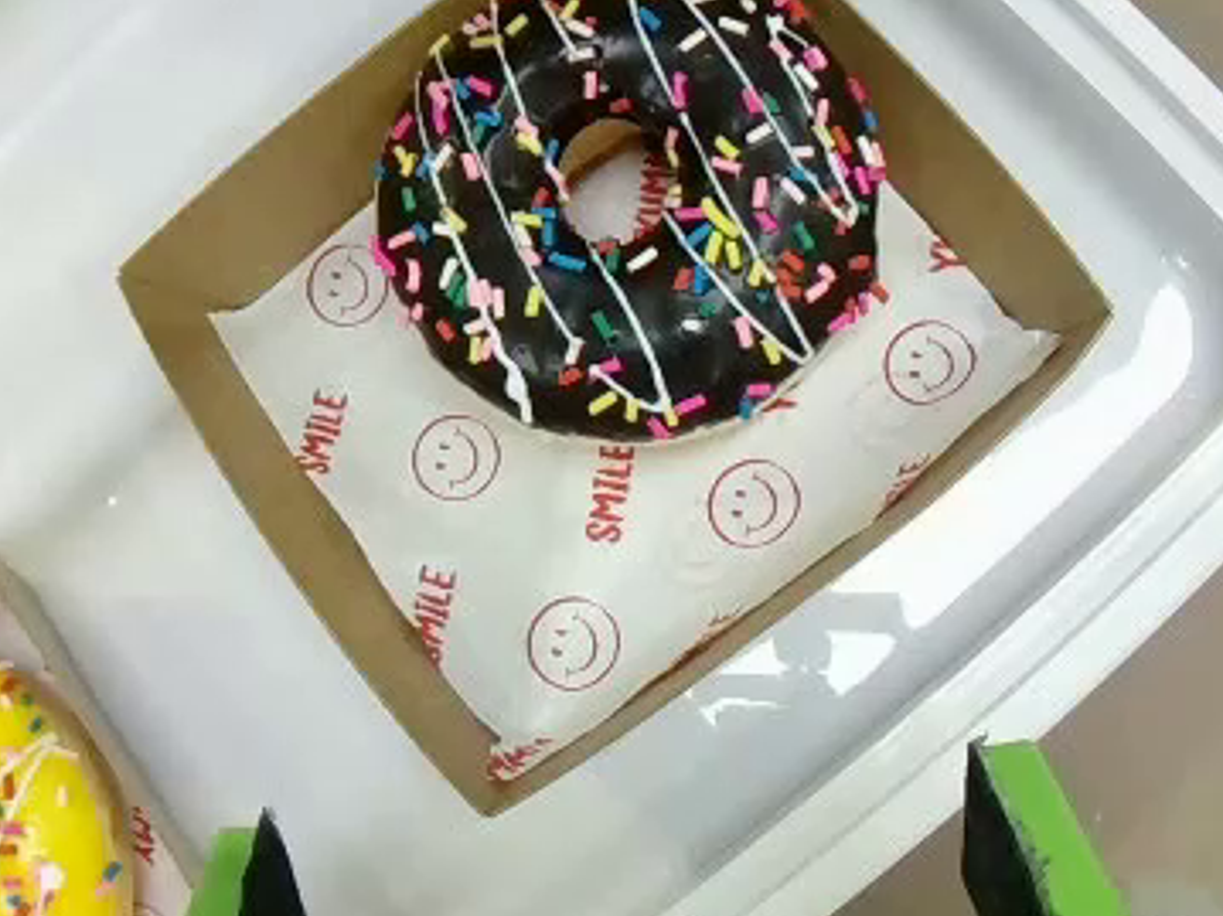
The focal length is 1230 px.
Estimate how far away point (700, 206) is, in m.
0.211
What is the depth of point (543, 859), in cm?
22.9
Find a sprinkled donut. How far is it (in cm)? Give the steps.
Position in the image: (666, 332)
Endpoints: (437, 355), (820, 44)
Size in pixels = sqrt((820 - 437)**2 + (355 - 44)**2) = 493 px
True size ~ 8.9 cm
Distance from the camera = focal length * true size / size in pixels = 1230 * 8.9 / 493 = 22.2 cm
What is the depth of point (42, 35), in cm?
27.8
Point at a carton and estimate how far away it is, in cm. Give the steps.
Position in the image: (301, 178)
Endpoints: (281, 558), (915, 75)
Size in pixels = sqrt((915 - 281)**2 + (558 - 75)**2) = 797 px
True size ~ 14.9 cm
Distance from the camera = focal length * true size / size in pixels = 1230 * 14.9 / 797 = 23.0 cm
